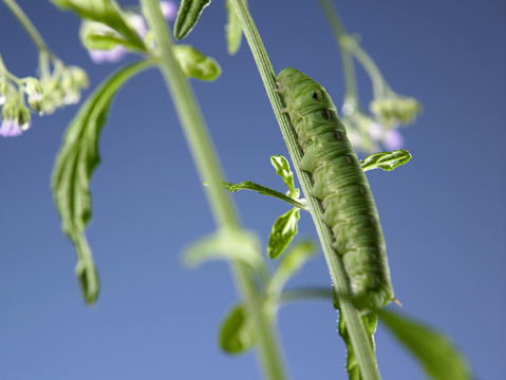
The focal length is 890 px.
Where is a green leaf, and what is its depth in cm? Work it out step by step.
Position in the image: (81, 173)
Endpoints: (88, 302), (105, 80)
Apparent size = √((105 − 88)² + (302 − 80)²) = 223 px
Real size ≈ 5.8 cm
Depth = focal length × real size ÷ apparent size = 890 × 5.8 ÷ 223 = 23.1 cm
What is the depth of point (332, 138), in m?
0.34
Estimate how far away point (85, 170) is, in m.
0.23
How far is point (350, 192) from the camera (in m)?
0.33
